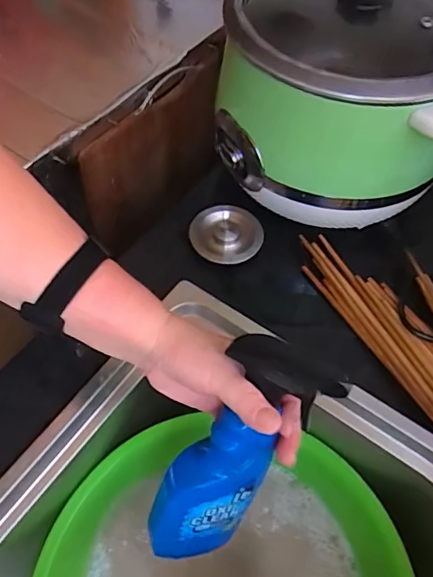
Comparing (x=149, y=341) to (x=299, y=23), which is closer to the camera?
(x=149, y=341)

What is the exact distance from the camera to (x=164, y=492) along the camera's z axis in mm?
417

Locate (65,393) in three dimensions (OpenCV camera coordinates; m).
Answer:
(-0.149, 0.103, 0.487)

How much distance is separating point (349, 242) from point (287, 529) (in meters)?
0.335

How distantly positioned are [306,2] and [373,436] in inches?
17.46

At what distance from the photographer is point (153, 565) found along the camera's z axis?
1.749 ft

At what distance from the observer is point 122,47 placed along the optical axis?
790 mm

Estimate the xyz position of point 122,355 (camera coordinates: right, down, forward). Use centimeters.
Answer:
(-7.4, 5.3, 38.6)

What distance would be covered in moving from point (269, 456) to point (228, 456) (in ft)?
0.133

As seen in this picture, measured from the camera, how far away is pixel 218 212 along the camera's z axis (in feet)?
1.921

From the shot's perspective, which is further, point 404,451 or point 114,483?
point 114,483

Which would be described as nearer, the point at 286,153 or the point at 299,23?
the point at 299,23

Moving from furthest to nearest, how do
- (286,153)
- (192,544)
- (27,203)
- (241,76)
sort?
(286,153), (241,76), (192,544), (27,203)

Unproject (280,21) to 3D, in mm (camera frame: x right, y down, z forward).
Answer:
(70, -290, 522)

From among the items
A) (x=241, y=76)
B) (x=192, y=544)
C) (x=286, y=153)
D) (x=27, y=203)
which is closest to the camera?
(x=27, y=203)

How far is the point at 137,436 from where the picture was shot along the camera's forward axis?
1.702 ft

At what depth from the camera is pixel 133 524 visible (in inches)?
21.10

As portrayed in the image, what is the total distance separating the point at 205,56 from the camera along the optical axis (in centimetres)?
79.8

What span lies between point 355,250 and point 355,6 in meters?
0.267

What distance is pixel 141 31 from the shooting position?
0.786m

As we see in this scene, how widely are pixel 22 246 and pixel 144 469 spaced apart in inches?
11.78

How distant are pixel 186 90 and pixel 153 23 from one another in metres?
0.138

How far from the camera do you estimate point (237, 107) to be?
0.544 meters
